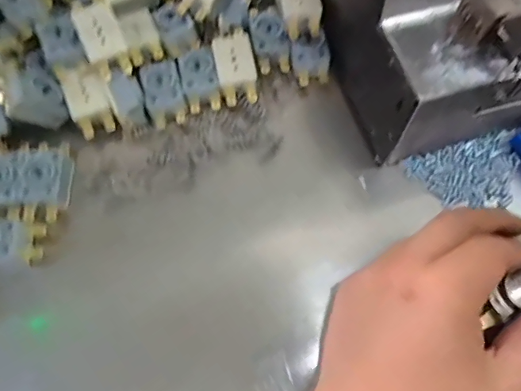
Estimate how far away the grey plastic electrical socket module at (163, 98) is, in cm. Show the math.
Edges: (147, 65), (163, 128)
Actual size ≈ 4.6 cm
Apparent size = √((163 − 147)² + (128 − 65)²) = 65 px
Focal length ≈ 440 px
Depth = focal length × actual size ÷ apparent size = 440 × 4.6 ÷ 65 = 31.1 cm
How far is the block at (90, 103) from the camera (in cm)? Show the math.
Edges: (70, 69), (91, 139)
Actual size ≈ 5.1 cm
Apparent size = √((91 − 70)² + (139 − 69)²) = 73 px
Depth = focal length × actual size ÷ apparent size = 440 × 5.1 ÷ 73 = 30.7 cm
